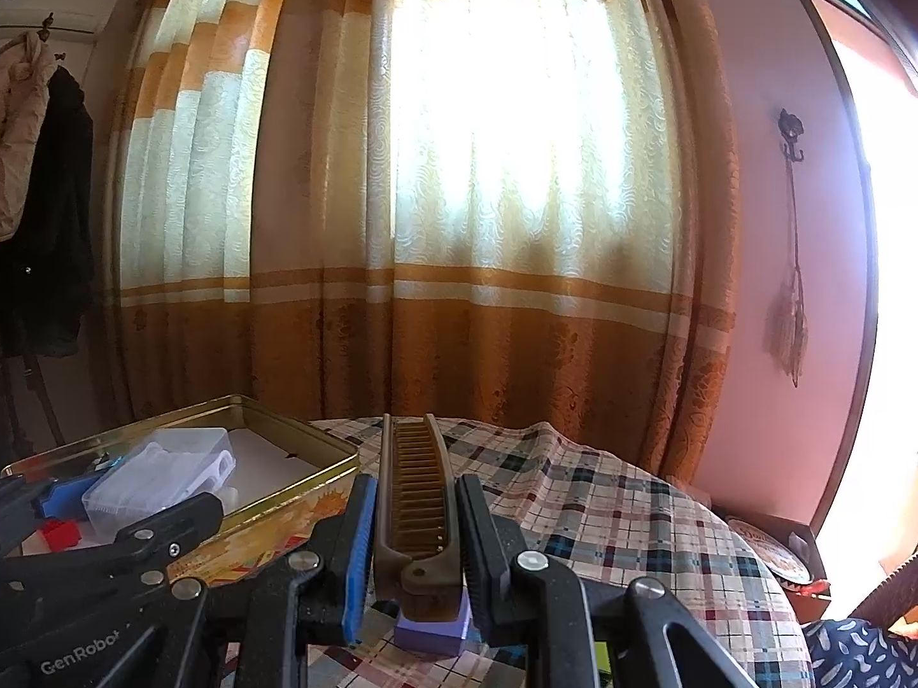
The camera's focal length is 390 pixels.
How wide do my fingers need to spread to hold the brown folding comb near (417, 548)? I need it in centimeters.
2.2 cm
ok so the brown folding comb near (417, 548) and the tray near (265, 528), which one is further away from the camera in this shot
A. the brown folding comb B. the tray
B. the tray
